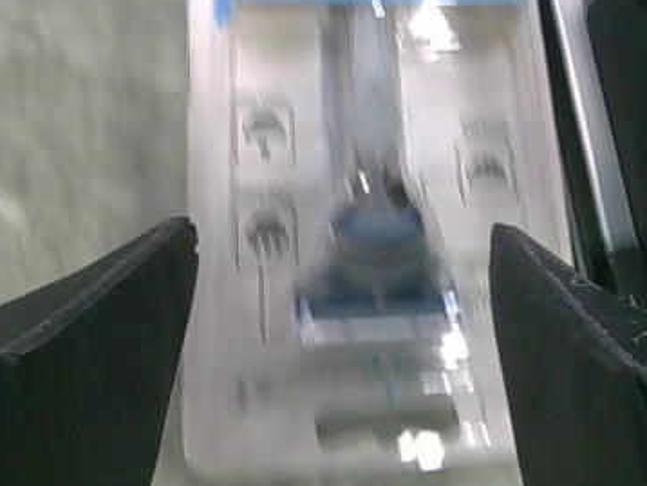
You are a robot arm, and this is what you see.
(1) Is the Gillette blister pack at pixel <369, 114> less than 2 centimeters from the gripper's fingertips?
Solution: no
